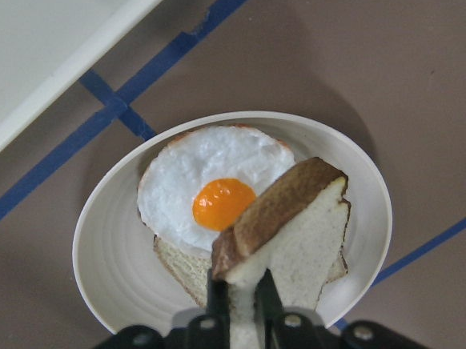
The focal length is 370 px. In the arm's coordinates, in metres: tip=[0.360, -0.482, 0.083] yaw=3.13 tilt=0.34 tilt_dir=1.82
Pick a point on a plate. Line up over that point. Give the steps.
Plate: at (126, 288)
Where the gripper would land: (239, 293)
Error right in the picture ≈ -0.064 m
Error up in the picture ≈ -0.068 m
Picture right, in the arm's axes = (cos(yaw), sin(yaw)) = (cos(3.13), sin(3.13)) = (-1.000, 0.012)
Picture up, in the arm's axes = (-sin(yaw), cos(yaw)) = (-0.012, -1.000)
Move = error right × picture right + error up × picture up = -0.064 × (-1.000, 0.012) + (-0.068) × (-0.012, -1.000) = (0.065, 0.067) m
Target = tip + move = (0.360, -0.482) + (0.065, 0.067) = (0.425, -0.415) m
Distance to move = √(0.065² + 0.067²) = 0.093 m
Already lined up (within 0.02 m)? 0.093 ≥ 0.02, so no
